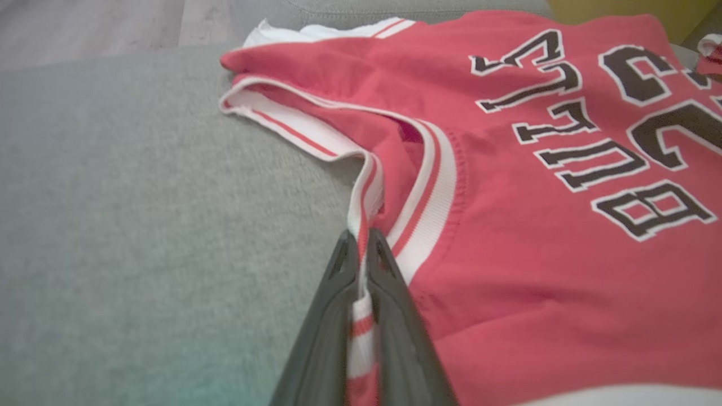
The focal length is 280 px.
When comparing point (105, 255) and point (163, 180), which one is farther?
point (163, 180)

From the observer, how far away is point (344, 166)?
12.6 centimetres

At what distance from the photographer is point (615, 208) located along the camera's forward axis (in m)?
0.121

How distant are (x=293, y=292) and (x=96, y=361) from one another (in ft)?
0.193

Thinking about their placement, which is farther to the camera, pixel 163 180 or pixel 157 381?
pixel 163 180

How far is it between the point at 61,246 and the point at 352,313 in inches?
4.25

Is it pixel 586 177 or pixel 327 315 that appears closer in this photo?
pixel 327 315

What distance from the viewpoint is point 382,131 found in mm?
127

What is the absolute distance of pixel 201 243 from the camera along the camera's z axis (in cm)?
9.9

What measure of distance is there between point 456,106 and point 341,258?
118 millimetres

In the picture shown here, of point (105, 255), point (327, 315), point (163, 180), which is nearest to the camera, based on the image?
point (327, 315)

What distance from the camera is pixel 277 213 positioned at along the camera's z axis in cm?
10.9

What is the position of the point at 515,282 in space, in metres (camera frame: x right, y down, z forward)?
(0.054, 0.023, 0.095)

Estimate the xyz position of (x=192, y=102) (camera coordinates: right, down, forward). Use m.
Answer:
(-0.092, -0.062, 0.149)

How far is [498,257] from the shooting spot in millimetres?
102

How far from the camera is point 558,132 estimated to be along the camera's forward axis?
14.9 centimetres

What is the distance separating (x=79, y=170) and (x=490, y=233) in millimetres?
175

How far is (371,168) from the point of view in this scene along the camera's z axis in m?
0.109

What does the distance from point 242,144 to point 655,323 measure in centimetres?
17.8

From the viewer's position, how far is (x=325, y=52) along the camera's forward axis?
5.91 inches

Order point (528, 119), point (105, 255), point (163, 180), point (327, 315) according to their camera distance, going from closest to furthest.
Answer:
1. point (327, 315)
2. point (105, 255)
3. point (163, 180)
4. point (528, 119)

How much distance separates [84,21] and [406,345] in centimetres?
156.0

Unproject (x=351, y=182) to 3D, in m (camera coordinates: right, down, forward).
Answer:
(-0.004, -0.014, 0.120)
